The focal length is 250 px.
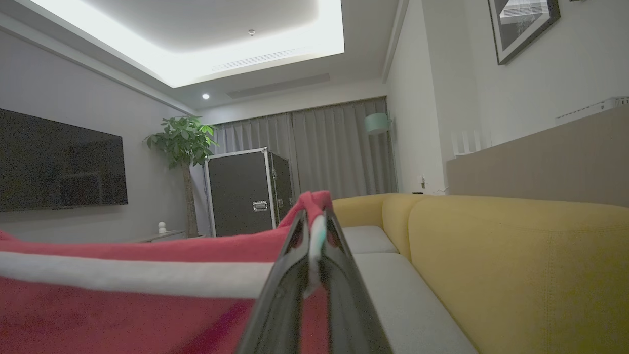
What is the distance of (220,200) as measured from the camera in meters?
2.657

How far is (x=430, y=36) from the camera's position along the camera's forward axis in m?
1.730

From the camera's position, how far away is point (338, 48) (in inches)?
114.40

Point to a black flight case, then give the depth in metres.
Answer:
[247, 189], 2.623 metres

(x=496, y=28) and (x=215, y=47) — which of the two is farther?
(x=215, y=47)

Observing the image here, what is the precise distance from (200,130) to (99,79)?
109.9 cm

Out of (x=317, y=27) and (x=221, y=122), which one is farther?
(x=221, y=122)

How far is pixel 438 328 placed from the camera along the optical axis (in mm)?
655

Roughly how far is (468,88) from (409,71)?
71.9cm

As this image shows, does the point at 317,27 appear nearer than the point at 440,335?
No

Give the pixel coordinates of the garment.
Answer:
[130, 292]

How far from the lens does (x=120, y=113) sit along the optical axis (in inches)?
103.55

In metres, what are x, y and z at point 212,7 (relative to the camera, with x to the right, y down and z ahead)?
(-0.914, -1.519, 2.316)

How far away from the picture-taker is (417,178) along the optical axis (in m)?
2.279

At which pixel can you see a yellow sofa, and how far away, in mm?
[521,258], 473 mm

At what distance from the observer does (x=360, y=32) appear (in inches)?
105.73

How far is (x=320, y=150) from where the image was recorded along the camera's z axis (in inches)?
143.50

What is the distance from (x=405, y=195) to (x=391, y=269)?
0.906 meters

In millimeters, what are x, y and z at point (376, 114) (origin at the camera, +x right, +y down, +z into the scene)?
(734, -734, 3033)

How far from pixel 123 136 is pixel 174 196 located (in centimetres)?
91.1
